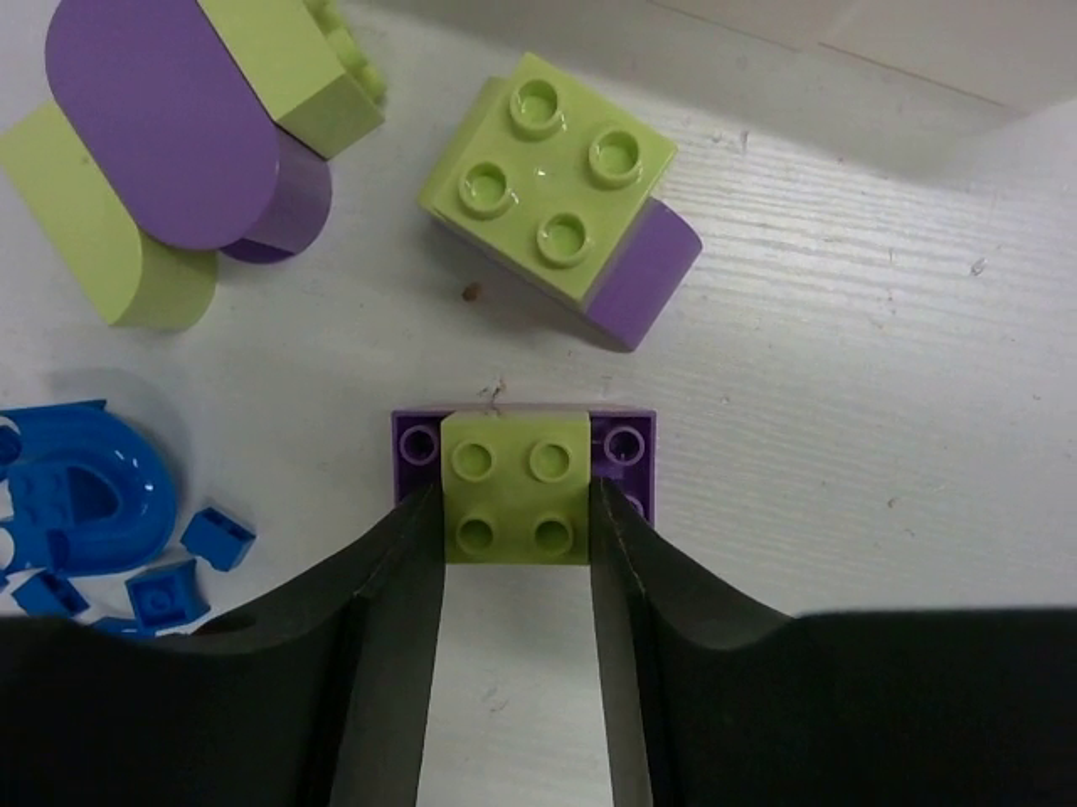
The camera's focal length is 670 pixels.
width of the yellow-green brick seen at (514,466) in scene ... 30 mm
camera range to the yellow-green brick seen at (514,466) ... 138 mm
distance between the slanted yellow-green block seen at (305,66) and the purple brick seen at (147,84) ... 35 mm
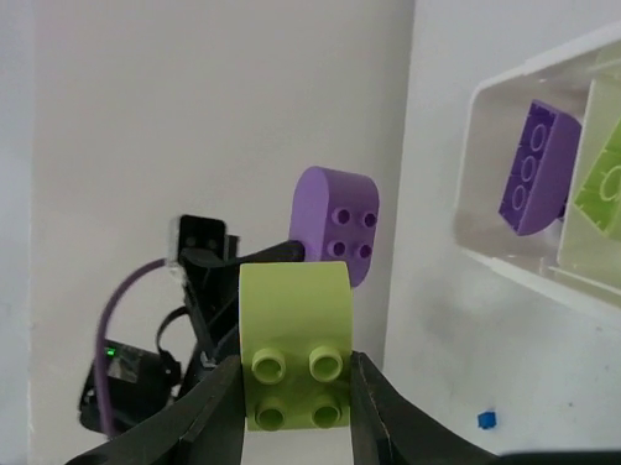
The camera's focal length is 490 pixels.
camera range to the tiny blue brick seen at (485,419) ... 366 mm
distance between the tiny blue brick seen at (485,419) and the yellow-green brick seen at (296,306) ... 276 mm
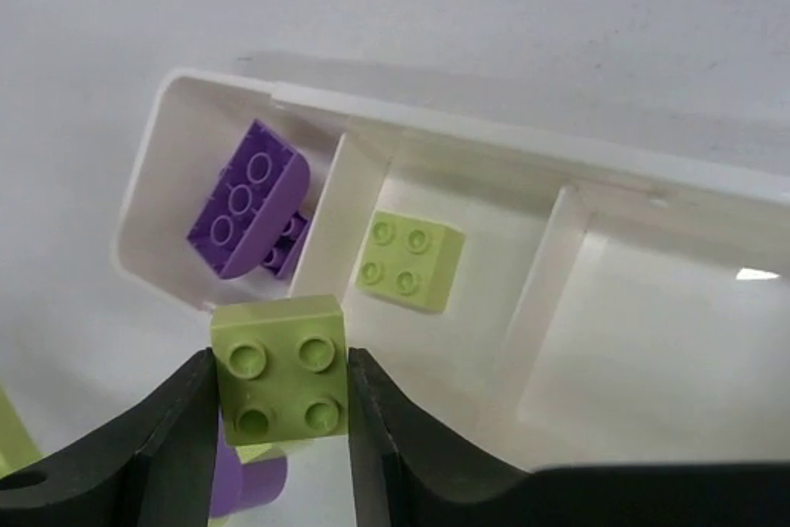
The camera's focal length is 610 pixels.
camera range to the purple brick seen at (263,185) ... 252 mm
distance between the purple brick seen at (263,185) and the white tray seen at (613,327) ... 142 mm
